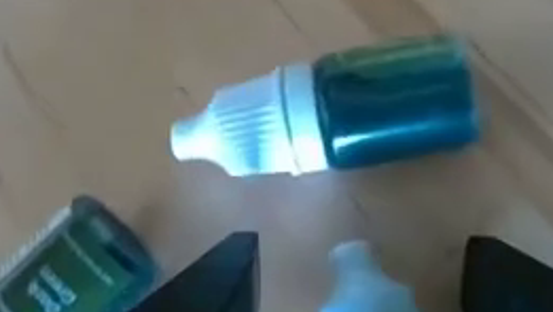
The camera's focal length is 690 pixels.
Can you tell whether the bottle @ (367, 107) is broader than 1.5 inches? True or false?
False
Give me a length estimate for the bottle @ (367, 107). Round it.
Somewhere around 2 inches.
